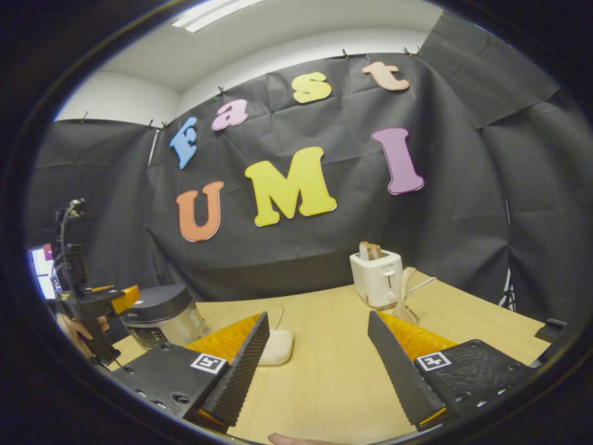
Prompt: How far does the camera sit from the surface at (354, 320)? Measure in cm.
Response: It's about 48 centimetres away.

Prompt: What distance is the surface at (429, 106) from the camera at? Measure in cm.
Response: The depth is 63 centimetres.

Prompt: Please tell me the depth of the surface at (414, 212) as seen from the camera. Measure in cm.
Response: It's about 70 centimetres away.

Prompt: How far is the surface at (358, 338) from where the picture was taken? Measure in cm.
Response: Depth: 38 centimetres.

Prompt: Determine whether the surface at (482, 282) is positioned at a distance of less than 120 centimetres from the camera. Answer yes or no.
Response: yes

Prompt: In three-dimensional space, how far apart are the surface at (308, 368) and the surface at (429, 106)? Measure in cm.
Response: It's about 115 centimetres.

